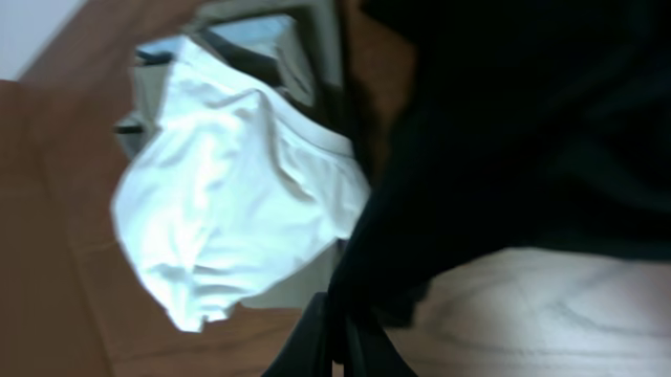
Question: Judge whether the spot at (x=356, y=44) lies more than 15 centimetres away from the camera.
[A] Yes [B] No
Answer: A

Question: Give me the depth of the spot at (x=219, y=263).
[A] 31 centimetres [B] 51 centimetres
Answer: A

Question: The spot at (x=156, y=68) — depth?
[A] 65 centimetres [B] 31 centimetres
Answer: B

Question: depth from camera for the spot at (x=314, y=102)
[A] 12 centimetres [B] 27 centimetres [C] 18 centimetres [D] 41 centimetres
Answer: B

